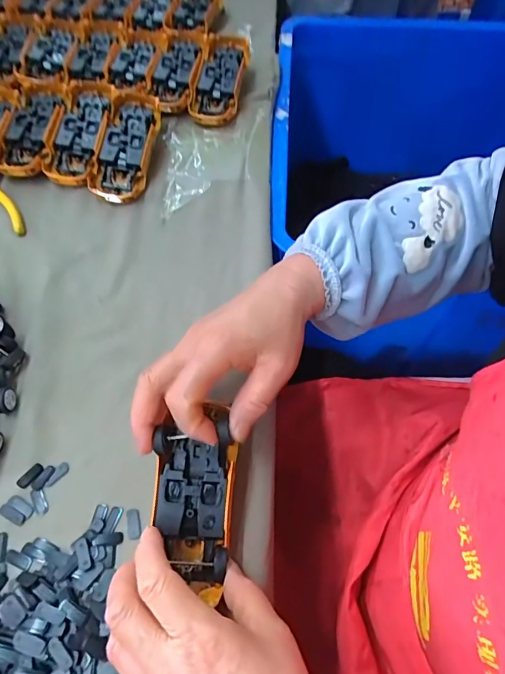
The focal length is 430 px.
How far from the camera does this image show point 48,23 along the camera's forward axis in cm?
56.5

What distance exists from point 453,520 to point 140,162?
1.413 feet

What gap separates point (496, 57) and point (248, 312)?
2.684 ft

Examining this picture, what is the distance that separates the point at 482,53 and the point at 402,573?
849 millimetres

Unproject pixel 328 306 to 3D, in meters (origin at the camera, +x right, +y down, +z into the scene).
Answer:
(0.055, -0.022, 0.312)

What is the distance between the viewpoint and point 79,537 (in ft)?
0.976

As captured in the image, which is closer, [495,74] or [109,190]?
[109,190]

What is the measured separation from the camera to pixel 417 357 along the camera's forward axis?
2.130 feet

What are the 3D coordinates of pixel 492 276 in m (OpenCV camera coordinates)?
(0.194, -0.049, 0.351)

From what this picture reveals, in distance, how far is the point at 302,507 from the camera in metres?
0.529

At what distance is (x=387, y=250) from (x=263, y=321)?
11.4cm

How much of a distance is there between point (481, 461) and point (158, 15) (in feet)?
2.188

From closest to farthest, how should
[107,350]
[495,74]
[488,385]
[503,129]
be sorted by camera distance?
[488,385], [107,350], [495,74], [503,129]

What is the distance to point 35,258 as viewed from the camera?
0.415 metres

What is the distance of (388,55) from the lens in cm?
76.4

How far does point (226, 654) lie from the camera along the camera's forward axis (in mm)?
207

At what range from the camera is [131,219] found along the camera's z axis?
17.38 inches

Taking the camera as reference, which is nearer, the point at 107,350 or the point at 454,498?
the point at 454,498

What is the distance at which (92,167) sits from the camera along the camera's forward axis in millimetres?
457

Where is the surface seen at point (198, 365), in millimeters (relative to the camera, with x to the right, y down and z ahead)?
(-33, 17, 263)

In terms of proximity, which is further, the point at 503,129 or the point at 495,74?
the point at 503,129

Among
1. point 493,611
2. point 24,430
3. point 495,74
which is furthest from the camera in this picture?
point 495,74

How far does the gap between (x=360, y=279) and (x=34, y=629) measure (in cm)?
30.1
